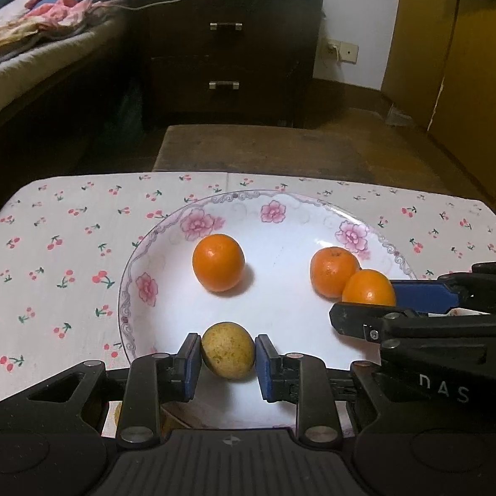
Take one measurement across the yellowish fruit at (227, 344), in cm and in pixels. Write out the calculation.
Actual size ≈ 2.9 cm
Endpoints: (227, 322), (229, 379)
Apparent size = √((229 - 227)² + (379 - 322)²) = 57 px
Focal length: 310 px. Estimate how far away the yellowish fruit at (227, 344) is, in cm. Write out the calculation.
Distance from the camera = focal length × actual size / apparent size = 310 × 2.9 / 57 = 15.8 cm
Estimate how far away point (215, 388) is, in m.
0.157
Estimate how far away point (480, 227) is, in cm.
27.0
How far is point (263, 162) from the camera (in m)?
0.355
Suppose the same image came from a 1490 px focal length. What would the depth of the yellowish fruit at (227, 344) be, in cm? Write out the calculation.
Distance from the camera = focal length × actual size / apparent size = 1490 × 2.9 / 57 = 75.8 cm
